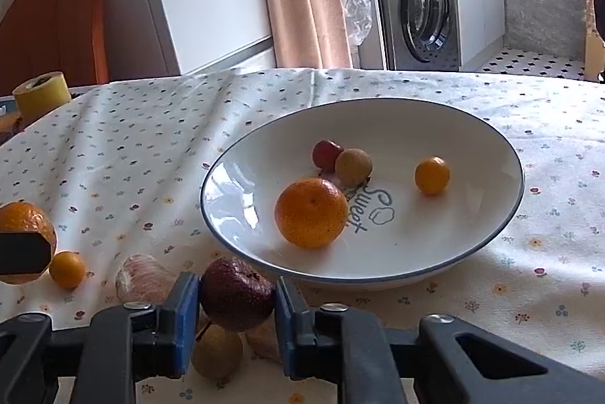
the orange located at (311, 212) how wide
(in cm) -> ~4.4 cm
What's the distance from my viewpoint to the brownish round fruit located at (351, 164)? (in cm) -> ~34.0 cm
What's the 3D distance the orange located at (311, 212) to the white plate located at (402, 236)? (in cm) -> ~6.2 cm
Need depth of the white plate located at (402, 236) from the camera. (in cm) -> ~29.0 cm
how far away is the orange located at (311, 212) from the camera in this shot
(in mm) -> ~284 mm
